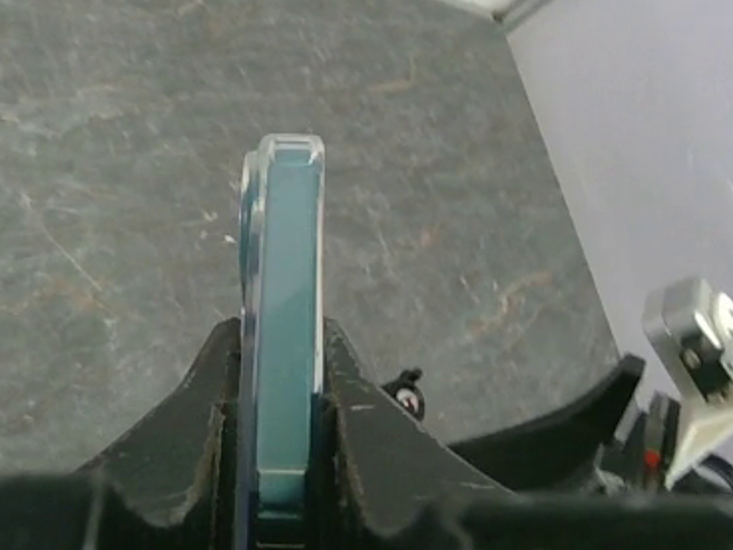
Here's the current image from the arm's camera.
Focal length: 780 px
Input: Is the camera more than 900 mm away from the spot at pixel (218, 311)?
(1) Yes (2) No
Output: (2)
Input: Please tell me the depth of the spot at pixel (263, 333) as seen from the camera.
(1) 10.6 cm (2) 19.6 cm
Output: (1)
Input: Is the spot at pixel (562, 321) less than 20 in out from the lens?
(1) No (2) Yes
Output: (1)
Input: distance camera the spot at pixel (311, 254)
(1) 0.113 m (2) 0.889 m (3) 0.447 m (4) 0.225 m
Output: (1)
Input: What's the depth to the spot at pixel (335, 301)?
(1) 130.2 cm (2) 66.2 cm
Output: (2)
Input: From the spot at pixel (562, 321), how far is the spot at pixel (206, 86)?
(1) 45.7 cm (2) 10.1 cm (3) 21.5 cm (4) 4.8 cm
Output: (1)
